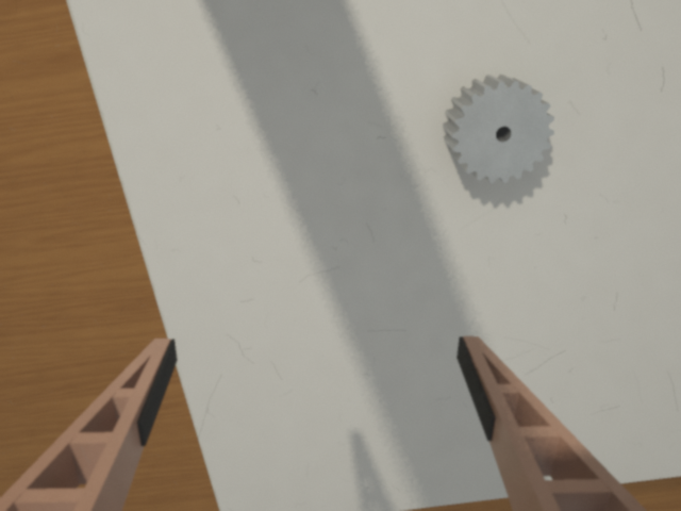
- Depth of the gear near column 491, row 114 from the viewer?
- About 276 mm.
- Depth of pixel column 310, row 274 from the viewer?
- About 335 mm.
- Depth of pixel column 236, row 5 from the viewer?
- About 273 mm.
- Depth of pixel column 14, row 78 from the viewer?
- About 865 mm.
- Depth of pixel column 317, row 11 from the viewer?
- About 275 mm.
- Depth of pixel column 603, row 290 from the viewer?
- About 348 mm.
